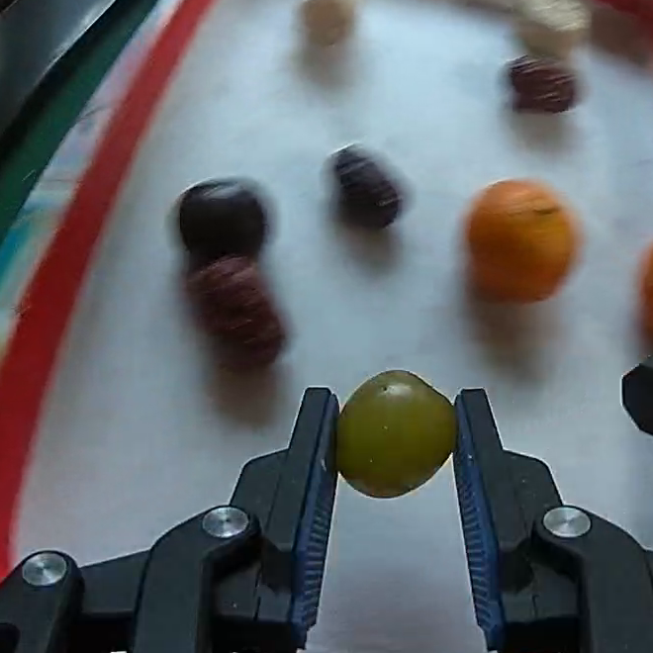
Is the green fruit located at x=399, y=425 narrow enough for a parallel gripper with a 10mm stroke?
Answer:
No
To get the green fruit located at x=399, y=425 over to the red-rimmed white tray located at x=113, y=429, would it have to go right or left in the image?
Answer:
left
